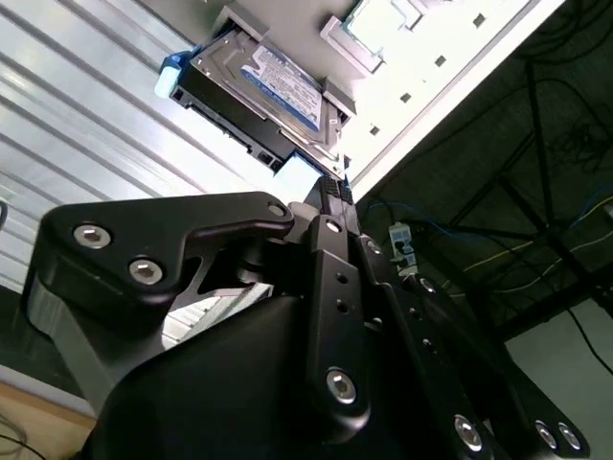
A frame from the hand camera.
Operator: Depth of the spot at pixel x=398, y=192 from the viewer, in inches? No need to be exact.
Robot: About 51 inches.
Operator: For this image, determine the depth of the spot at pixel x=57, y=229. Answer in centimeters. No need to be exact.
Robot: About 7 centimeters.
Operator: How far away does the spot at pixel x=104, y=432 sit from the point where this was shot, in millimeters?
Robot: About 50 millimeters.
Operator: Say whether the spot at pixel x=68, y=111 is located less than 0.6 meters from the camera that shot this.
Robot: Yes.
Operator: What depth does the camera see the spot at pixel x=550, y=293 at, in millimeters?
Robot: About 1503 millimeters.
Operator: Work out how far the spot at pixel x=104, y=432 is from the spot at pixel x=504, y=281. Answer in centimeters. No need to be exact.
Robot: About 166 centimeters.
